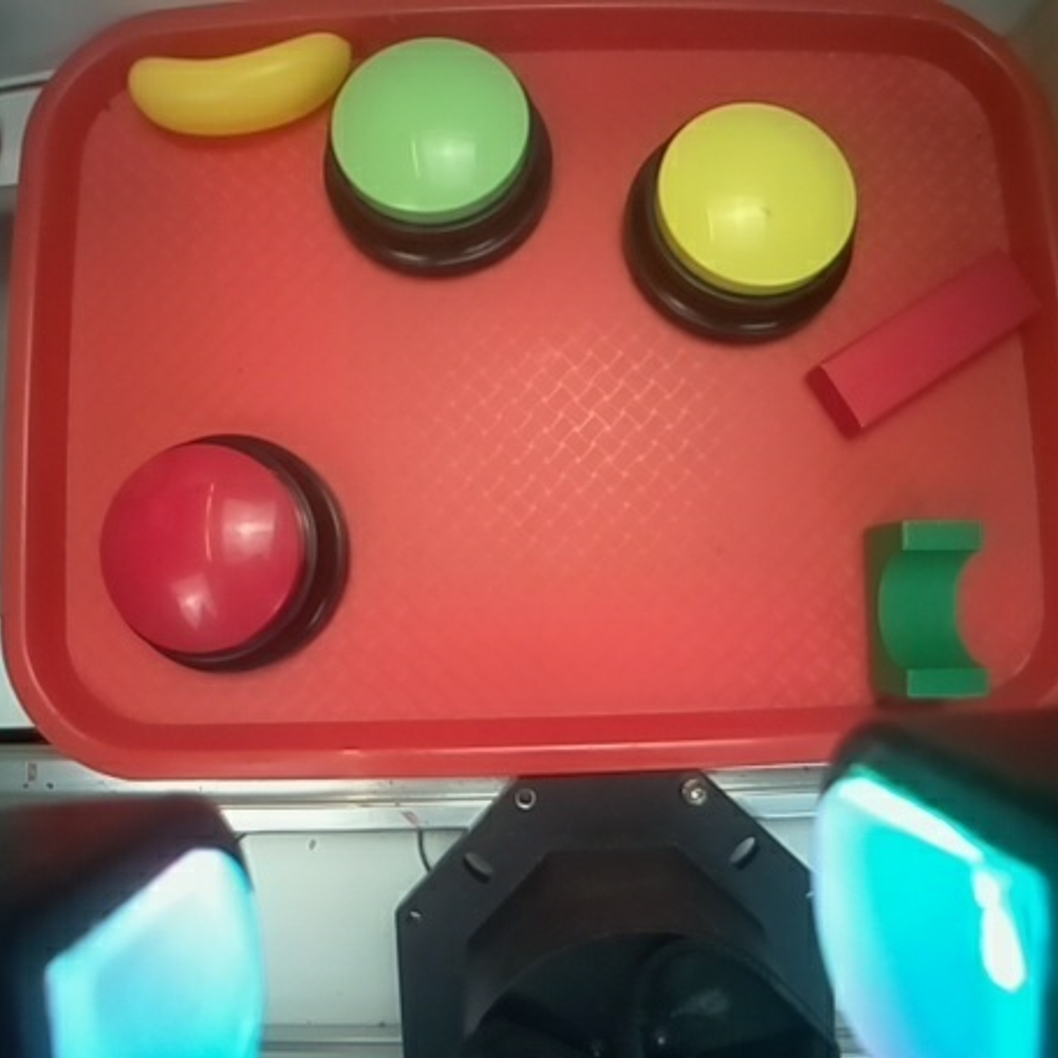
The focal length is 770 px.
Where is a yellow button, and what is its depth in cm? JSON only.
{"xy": [757, 198], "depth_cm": 26.3}
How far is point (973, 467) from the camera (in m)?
0.296
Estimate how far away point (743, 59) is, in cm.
30.8
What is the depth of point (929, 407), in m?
0.298
